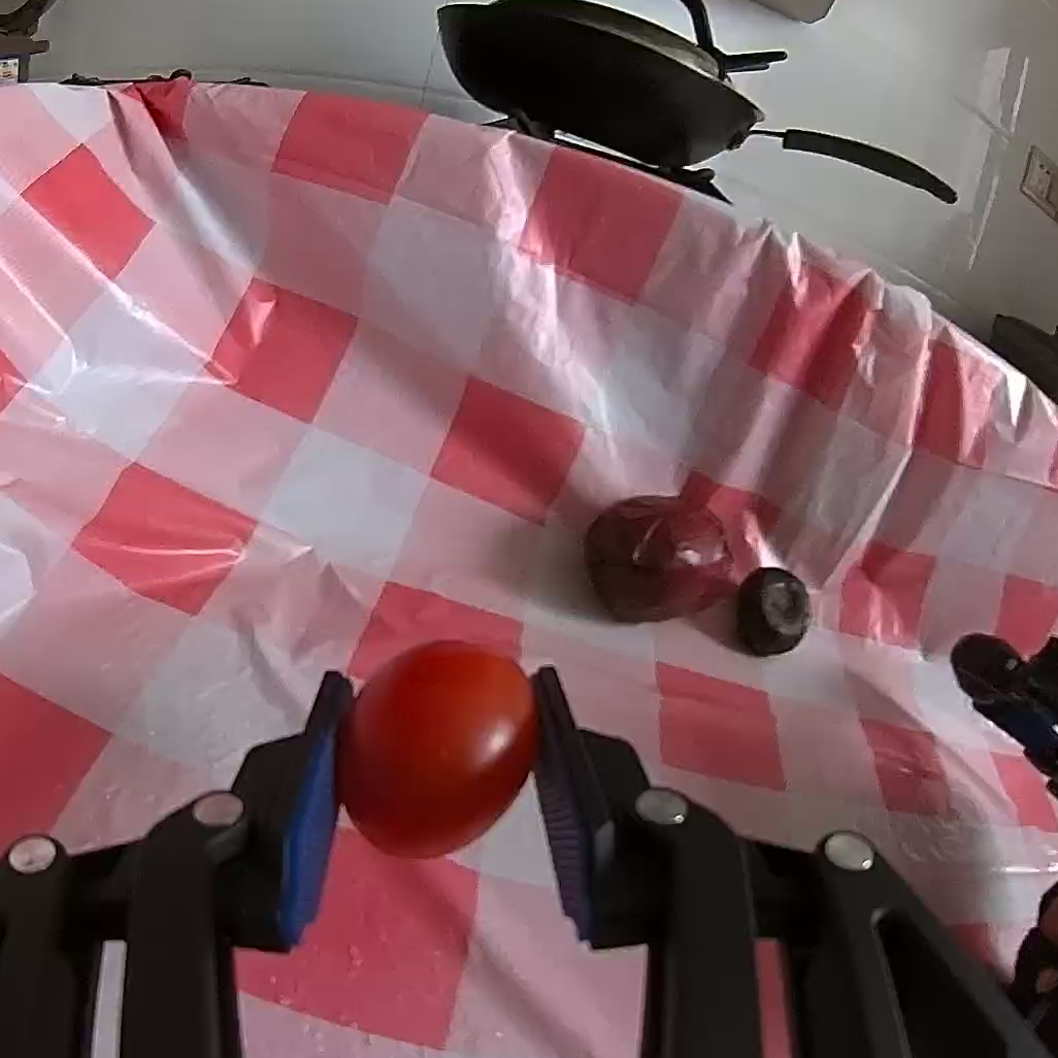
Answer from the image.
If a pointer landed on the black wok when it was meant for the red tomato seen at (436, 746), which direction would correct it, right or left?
Left
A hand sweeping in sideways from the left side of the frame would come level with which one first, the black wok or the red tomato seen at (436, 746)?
The red tomato
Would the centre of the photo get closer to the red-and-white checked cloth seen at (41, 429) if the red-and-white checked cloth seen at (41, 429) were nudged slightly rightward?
Yes
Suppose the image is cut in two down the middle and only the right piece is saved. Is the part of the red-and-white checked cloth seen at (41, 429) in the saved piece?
No
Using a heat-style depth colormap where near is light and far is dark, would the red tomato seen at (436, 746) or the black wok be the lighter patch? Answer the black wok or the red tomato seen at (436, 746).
The red tomato
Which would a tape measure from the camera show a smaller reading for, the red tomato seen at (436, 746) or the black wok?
The red tomato
